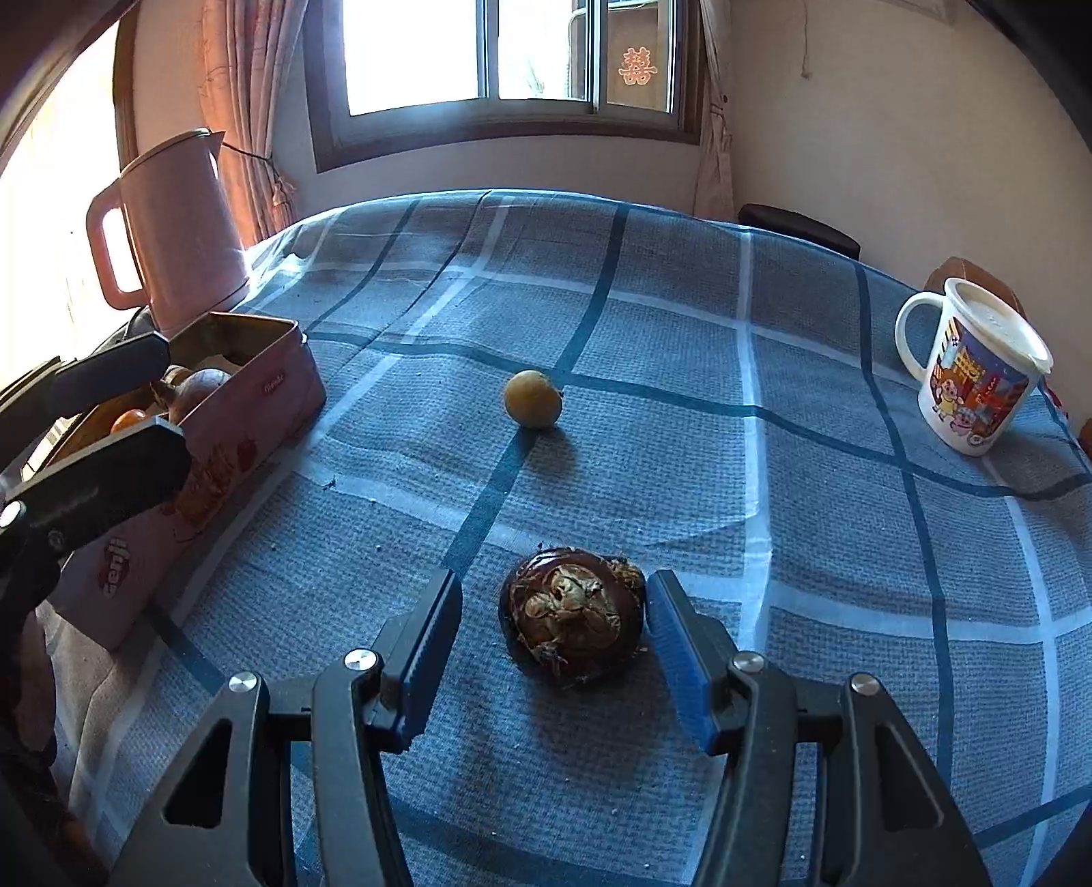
Suppose someone insists the small yellow-brown fruit at column 532, row 400 is not closer to the camera than the dark fruit at column 571, row 618. Are they wrong or right? right
By the rule that equal-sized things look smaller with distance, which of two equal-sized objects at these positions would seem largest, the dark fruit at column 571, row 618 or the small yellow-brown fruit at column 532, row 400? the dark fruit
